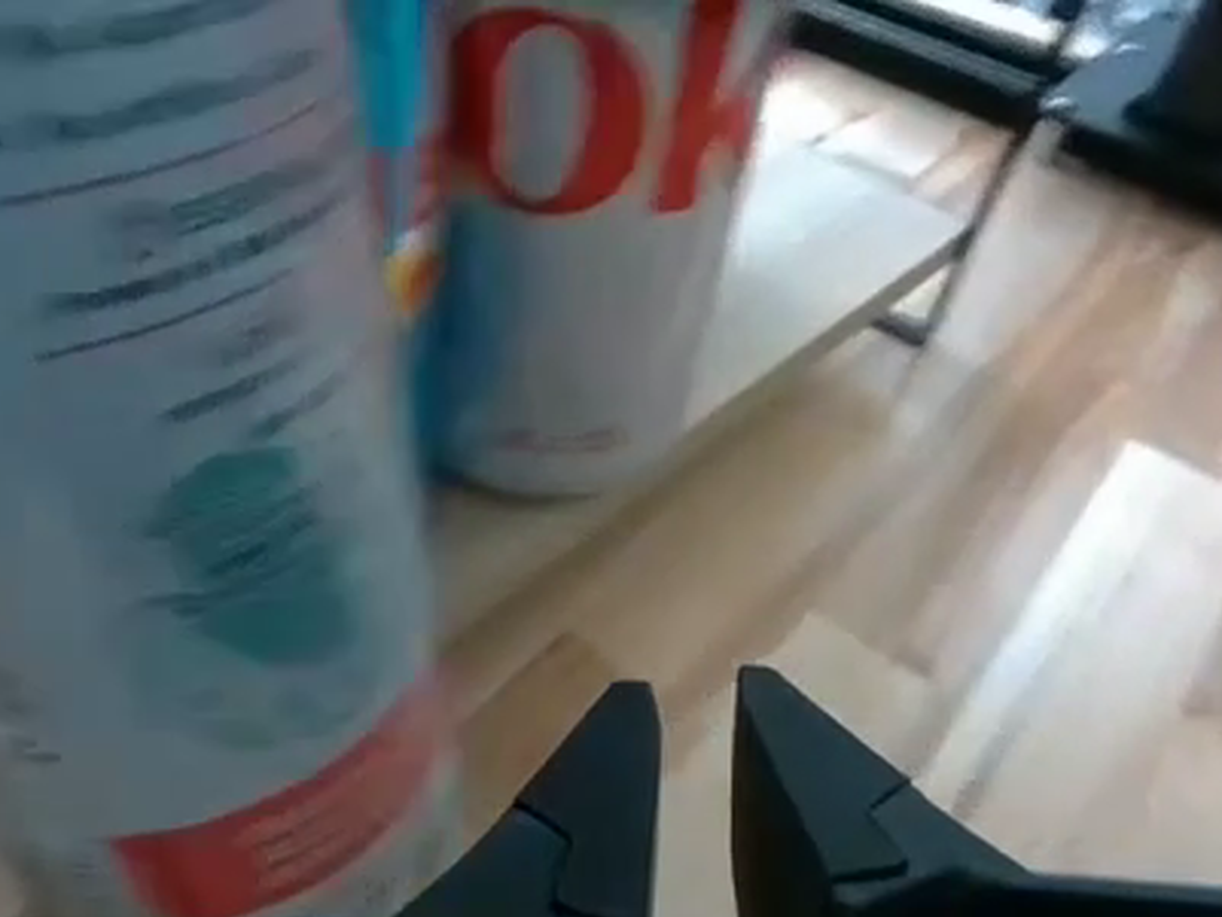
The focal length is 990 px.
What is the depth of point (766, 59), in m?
0.141
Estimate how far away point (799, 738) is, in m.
0.085
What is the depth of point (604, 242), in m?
0.148
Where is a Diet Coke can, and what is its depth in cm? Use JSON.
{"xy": [604, 89], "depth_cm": 13.0}
